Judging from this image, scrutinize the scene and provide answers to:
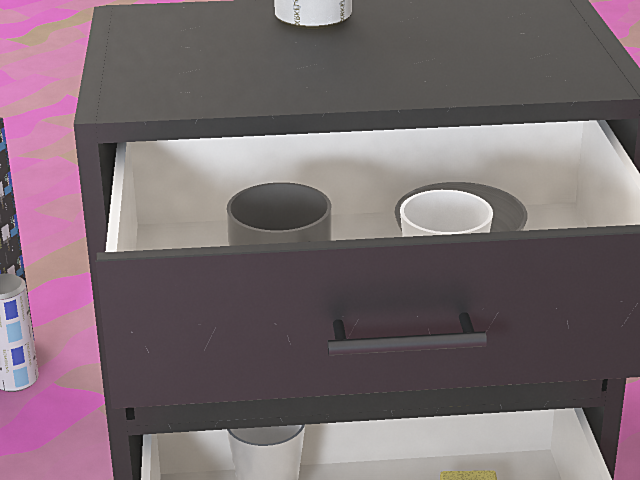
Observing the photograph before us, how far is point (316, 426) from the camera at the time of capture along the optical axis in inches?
54.23

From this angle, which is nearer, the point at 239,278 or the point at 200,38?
the point at 239,278

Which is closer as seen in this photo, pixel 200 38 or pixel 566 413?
pixel 200 38

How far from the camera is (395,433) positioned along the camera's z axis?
54.75 inches

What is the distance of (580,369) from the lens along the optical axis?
1.015 metres

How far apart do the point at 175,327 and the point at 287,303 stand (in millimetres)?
83

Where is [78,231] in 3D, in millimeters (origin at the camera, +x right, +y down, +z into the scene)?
(-340, -12, 1881)

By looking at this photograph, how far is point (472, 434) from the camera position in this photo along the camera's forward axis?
140.0cm

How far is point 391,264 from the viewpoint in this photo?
0.954 metres

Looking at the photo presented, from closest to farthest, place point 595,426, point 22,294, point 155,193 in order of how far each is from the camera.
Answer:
point 155,193 < point 595,426 < point 22,294

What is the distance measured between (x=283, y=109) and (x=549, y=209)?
11.80 inches

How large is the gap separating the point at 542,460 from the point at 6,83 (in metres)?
1.323

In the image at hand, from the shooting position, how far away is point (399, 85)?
1.142 m

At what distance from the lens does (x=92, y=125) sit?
1081 millimetres

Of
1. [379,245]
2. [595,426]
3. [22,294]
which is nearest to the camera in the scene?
[379,245]

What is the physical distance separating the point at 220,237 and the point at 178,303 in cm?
26.4

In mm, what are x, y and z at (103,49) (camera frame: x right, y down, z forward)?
(-198, -174, 1219)

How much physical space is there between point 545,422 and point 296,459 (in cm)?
27.6

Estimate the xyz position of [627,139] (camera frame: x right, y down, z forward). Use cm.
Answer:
(26.6, -8.7, 115.5)

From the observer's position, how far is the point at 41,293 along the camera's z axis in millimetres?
1740

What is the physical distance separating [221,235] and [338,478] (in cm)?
31.9

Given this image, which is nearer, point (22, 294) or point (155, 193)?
point (155, 193)

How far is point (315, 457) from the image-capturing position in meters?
1.398
